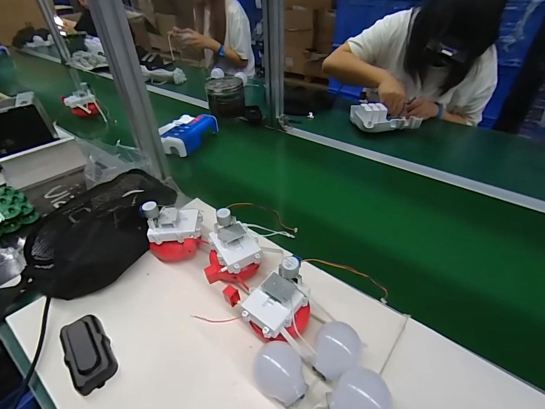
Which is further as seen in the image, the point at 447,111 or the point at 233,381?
the point at 447,111

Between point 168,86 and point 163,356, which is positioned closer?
point 163,356

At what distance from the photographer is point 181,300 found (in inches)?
19.26

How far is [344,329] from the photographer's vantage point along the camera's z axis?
0.385 metres

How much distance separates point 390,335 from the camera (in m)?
0.422

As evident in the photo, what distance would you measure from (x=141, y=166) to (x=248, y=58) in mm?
1295

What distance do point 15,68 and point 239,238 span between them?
2049 millimetres

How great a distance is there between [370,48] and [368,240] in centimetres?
65.7

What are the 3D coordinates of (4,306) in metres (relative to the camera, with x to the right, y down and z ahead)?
(-0.432, 0.165, 0.481)

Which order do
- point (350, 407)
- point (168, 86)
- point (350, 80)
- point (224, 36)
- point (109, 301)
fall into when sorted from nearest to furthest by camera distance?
point (350, 407) → point (109, 301) → point (350, 80) → point (168, 86) → point (224, 36)

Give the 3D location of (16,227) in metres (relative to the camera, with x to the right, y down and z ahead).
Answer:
(-0.537, 0.049, 0.626)

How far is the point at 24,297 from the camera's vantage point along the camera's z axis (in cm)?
49.3

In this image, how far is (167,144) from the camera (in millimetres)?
816

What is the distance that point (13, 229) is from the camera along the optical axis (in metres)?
0.622

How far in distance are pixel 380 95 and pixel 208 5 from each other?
1.132 m

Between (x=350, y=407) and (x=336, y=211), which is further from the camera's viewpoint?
(x=336, y=211)

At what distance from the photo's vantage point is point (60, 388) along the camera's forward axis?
386 mm

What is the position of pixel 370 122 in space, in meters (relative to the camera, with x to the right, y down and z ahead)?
(0.292, -0.245, 0.889)

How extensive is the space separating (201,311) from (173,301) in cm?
5.2

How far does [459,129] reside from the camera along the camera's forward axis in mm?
1081

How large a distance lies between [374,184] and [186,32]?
1262 mm

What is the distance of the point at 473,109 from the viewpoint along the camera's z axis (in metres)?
1.053

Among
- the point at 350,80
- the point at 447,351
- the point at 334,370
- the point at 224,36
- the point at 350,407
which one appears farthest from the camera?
the point at 224,36
